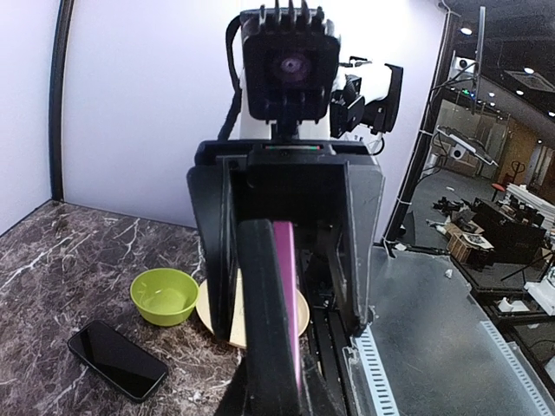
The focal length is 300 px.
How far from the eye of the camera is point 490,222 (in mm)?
2813

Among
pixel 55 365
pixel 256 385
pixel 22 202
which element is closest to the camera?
pixel 256 385

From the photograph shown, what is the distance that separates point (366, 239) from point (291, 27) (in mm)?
92

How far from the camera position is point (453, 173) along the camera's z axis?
17.892 ft

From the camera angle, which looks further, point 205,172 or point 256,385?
point 205,172

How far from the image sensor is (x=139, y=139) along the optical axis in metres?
0.720

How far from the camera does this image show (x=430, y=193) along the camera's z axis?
461.0 centimetres

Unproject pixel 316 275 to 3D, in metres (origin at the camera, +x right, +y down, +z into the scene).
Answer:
(0.096, 0.138, 0.608)

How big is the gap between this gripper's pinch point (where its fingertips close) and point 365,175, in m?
0.098

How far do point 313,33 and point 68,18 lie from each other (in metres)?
0.858

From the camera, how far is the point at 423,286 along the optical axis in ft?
2.246

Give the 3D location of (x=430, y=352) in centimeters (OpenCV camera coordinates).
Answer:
(30.8, 27.6, 47.2)

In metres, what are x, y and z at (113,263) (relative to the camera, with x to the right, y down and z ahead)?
(-0.321, 0.109, 0.542)

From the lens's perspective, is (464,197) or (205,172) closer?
(205,172)

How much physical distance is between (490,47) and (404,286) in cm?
498.0

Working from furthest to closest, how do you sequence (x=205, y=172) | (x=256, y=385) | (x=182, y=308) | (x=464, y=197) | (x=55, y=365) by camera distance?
1. (x=464, y=197)
2. (x=182, y=308)
3. (x=55, y=365)
4. (x=205, y=172)
5. (x=256, y=385)

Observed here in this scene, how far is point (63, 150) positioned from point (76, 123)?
0.099 meters

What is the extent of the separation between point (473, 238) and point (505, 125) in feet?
10.929

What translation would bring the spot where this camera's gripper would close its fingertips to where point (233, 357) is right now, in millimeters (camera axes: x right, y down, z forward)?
(-59, 171, 319)

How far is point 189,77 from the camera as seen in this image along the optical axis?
659 millimetres

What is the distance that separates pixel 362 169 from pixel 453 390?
1.635 ft

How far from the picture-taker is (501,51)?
3.303 meters

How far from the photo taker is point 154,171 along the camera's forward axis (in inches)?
29.74

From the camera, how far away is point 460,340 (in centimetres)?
50.8

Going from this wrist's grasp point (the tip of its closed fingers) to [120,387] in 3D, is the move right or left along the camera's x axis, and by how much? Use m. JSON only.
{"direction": "left", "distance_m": 0.198}

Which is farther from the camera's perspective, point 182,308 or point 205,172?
point 182,308

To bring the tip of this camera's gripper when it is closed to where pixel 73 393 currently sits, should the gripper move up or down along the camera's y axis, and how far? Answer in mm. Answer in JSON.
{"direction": "down", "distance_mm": 187}
